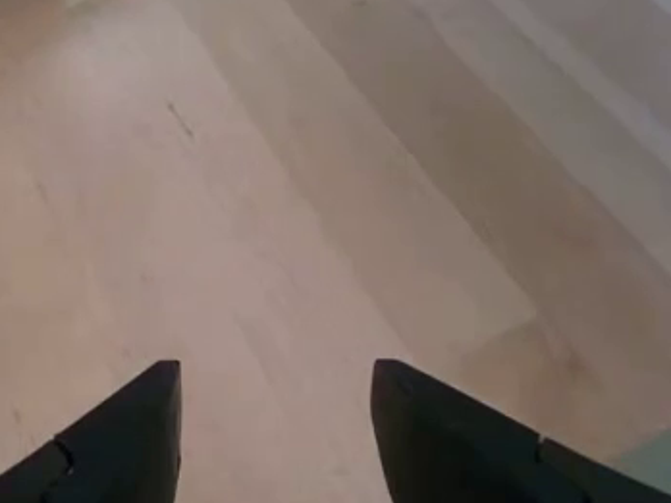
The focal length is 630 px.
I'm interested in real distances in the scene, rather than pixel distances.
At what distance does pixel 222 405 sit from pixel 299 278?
5.4cm

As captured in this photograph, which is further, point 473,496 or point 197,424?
point 197,424

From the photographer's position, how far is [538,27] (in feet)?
0.993

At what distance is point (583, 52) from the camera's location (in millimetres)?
296

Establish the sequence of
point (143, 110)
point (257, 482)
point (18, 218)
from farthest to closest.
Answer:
point (143, 110), point (18, 218), point (257, 482)

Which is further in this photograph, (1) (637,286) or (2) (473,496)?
(1) (637,286)

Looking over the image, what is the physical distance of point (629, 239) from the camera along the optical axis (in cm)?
24.6

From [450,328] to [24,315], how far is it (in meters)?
0.150

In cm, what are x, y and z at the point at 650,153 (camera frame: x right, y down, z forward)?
(12.0, -3.7, 26.8)

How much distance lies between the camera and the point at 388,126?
0.267 metres

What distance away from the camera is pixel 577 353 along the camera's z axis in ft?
0.725

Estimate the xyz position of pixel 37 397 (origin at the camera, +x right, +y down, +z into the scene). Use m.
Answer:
(-0.100, 0.049, 0.195)

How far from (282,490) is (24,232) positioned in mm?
138

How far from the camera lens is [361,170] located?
0.835 feet

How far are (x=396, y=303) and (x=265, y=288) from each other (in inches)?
1.82

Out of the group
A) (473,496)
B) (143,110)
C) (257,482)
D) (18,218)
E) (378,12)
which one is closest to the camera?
(473,496)

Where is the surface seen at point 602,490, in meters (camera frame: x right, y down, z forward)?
(0.026, 0.024, 0.067)

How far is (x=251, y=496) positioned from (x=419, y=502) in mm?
112

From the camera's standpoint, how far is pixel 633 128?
275 mm

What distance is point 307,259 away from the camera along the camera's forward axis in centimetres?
23.2

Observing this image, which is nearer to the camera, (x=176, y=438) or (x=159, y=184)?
(x=176, y=438)

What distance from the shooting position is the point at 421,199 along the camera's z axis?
0.249 m
